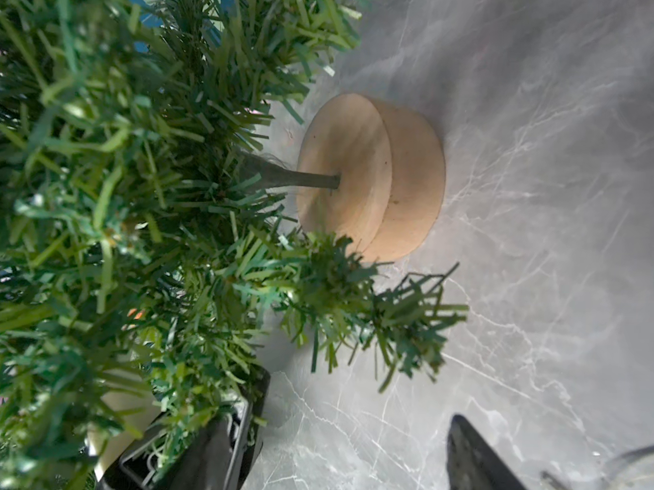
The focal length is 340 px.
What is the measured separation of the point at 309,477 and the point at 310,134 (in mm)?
323

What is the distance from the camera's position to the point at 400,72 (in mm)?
253

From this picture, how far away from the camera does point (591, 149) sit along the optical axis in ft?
0.522

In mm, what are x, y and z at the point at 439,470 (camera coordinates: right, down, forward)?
(75, 141, 228)

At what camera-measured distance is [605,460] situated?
0.511 feet

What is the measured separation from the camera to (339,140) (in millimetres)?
226

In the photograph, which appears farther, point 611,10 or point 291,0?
point 611,10

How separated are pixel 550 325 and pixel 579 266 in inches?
1.25

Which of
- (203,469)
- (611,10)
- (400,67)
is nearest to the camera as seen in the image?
(203,469)

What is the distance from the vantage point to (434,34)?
8.99 inches

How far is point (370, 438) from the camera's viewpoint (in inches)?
11.13

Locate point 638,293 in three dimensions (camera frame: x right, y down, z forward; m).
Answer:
(0.135, 0.020, 0.146)

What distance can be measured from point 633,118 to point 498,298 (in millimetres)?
101

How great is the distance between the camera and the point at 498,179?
0.639 feet

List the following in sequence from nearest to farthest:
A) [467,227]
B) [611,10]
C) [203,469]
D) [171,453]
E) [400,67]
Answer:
[203,469], [171,453], [611,10], [467,227], [400,67]

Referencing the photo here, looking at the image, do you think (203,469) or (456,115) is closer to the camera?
(203,469)

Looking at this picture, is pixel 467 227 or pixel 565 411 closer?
pixel 565 411

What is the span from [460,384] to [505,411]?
29 mm

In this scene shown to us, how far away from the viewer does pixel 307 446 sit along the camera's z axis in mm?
360

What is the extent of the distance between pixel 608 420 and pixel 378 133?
174 millimetres

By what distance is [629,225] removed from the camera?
148 millimetres

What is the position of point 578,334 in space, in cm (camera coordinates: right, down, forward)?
(12.2, 4.0, 16.4)
